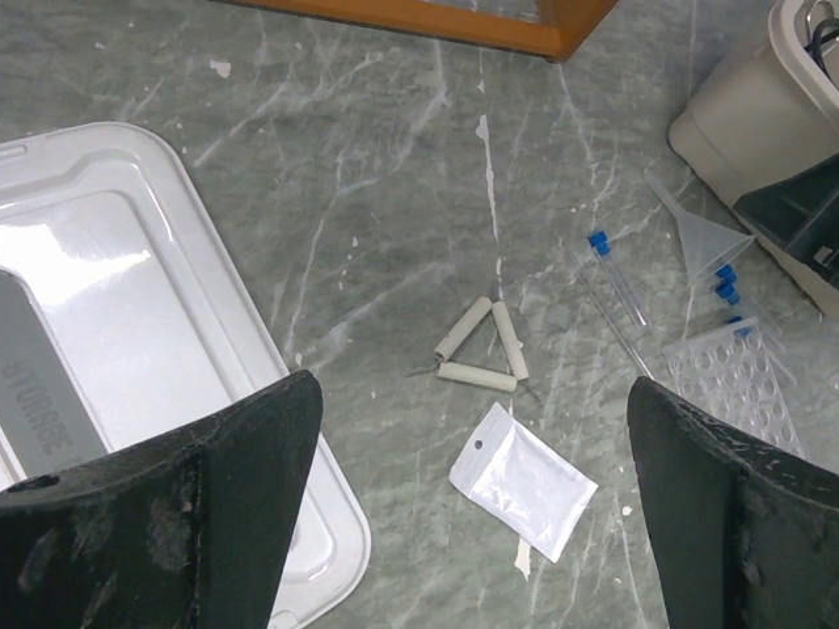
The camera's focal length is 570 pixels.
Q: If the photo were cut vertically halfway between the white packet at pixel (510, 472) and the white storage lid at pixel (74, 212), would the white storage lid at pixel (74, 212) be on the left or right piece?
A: left
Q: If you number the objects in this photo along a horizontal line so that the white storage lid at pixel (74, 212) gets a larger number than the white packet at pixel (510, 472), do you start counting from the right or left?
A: right
